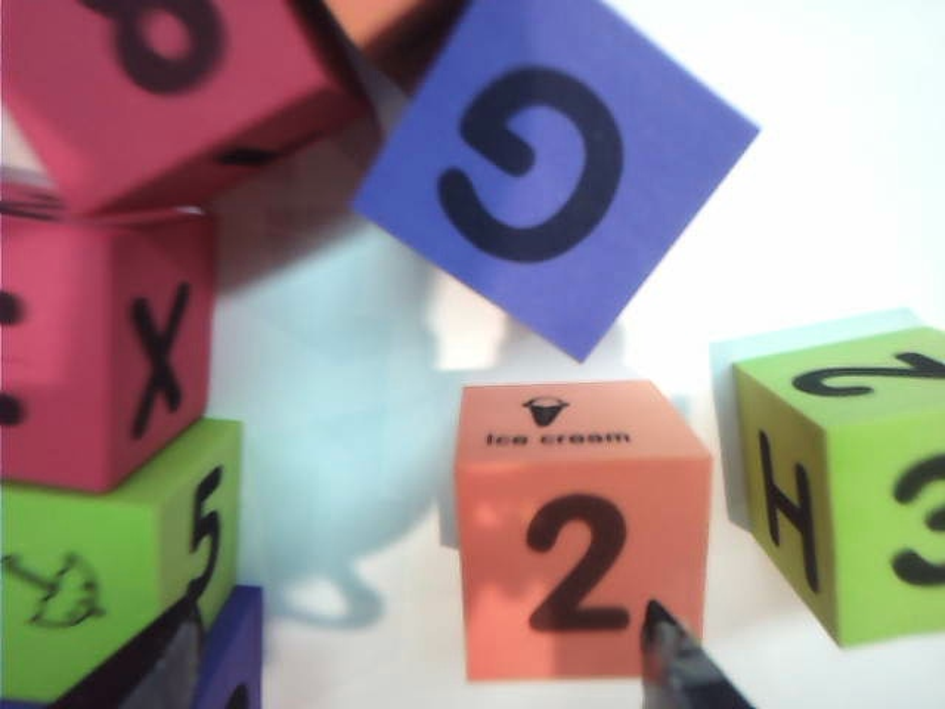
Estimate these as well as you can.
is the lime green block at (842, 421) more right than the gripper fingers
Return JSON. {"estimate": true}
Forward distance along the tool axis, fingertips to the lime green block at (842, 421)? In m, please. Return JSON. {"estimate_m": 0.042}
